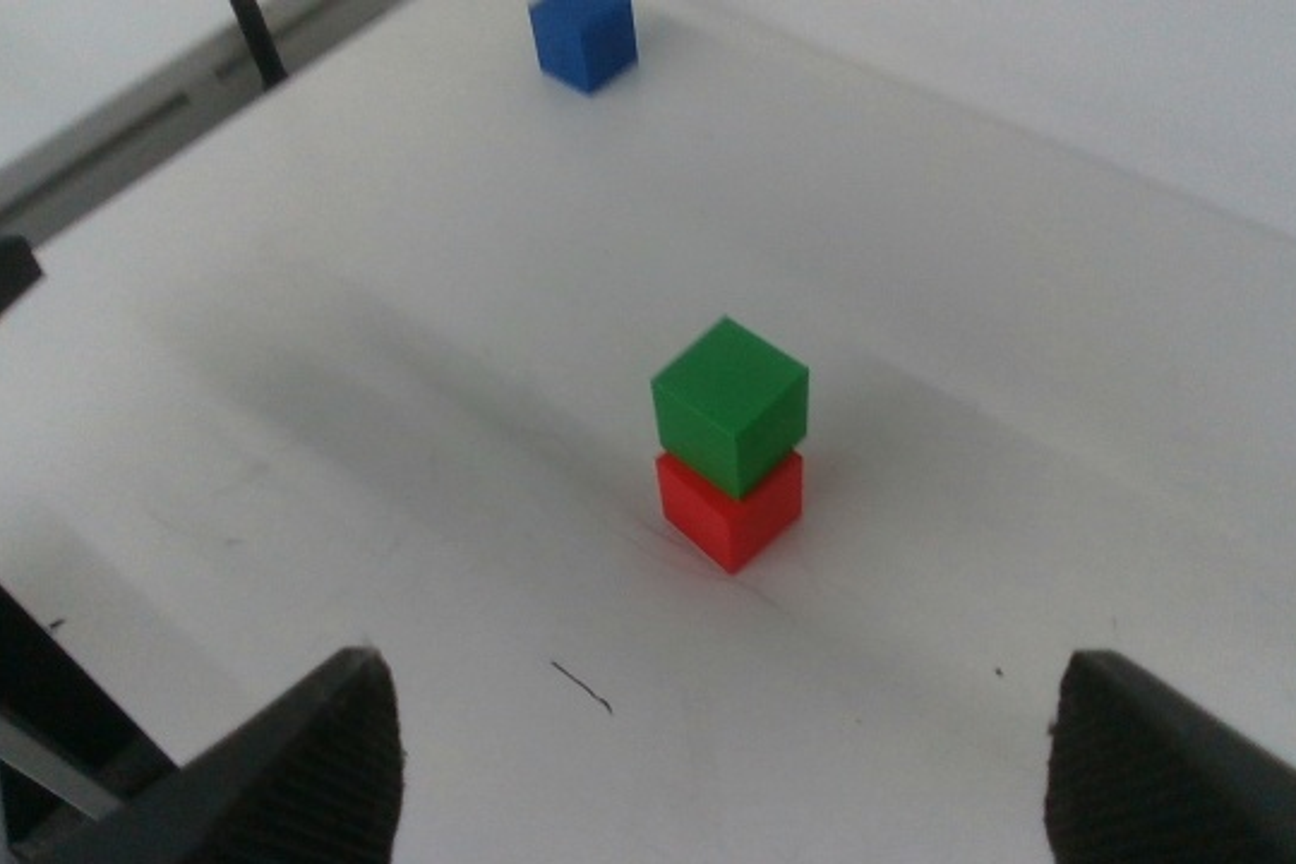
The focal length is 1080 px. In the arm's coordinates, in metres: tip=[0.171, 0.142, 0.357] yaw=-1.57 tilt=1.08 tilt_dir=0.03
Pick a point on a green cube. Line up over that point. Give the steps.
Green cube: at (733, 402)
Spot straight below the gripper: below the image
Offset right in the image ≈ 0.006 m
Offset up in the image ≈ 0.260 m
Image right, in the arm's axes = (cos(yaw), sin(yaw)) = (cos(-1.57), sin(-1.57)) = (0.001, -1.000)
Image up, in the arm's axes = (-sin(yaw), cos(yaw)) = (1.000, 0.001)
Move = offset right * image right + offset up * image up = 0.006 * (0.001, -1.000) + 0.260 * (1.000, 0.001) = (0.260, -0.006) m
Target = tip + move = (0.171, 0.142) + (0.260, -0.006) = (0.431, 0.136) m
Distance to move = sqrt(0.260^2 + (-0.006)^2) = 0.260 m
Lined up before the move (within 0.02 m)? 0.260 >= 0.02, so no
